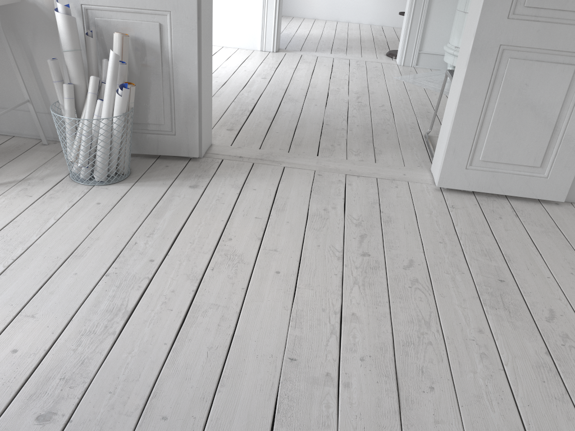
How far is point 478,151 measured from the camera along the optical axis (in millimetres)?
2549

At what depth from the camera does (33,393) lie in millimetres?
1352

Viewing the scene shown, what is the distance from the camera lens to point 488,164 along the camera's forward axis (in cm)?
257

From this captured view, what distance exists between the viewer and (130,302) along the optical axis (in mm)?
1702

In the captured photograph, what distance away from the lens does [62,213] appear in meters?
2.17

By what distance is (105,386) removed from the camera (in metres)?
1.39

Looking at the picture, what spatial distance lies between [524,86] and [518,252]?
801 millimetres

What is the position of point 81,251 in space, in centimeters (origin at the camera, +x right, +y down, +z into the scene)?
(-80, 15, 194)

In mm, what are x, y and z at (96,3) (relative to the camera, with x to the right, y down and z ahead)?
(-901, -993, 2347)

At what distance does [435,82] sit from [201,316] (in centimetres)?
393

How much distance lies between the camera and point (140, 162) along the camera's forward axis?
2693mm

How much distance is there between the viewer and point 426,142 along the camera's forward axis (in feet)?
10.9

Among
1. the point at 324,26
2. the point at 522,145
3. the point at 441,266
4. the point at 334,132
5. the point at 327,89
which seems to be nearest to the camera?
the point at 441,266

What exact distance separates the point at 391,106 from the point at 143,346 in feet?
10.0

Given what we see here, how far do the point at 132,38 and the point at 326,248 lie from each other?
140cm

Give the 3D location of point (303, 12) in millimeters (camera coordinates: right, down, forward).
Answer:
(252, -3163, 7826)

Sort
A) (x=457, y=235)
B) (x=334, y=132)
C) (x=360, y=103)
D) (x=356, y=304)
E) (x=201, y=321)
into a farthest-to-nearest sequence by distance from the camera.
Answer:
(x=360, y=103), (x=334, y=132), (x=457, y=235), (x=356, y=304), (x=201, y=321)

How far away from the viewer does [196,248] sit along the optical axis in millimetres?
2021

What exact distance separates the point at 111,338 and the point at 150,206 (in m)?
0.86

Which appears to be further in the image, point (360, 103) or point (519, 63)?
point (360, 103)

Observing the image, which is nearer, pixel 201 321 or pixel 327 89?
pixel 201 321

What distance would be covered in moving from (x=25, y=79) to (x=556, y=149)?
9.22ft

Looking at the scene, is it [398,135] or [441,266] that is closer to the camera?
[441,266]
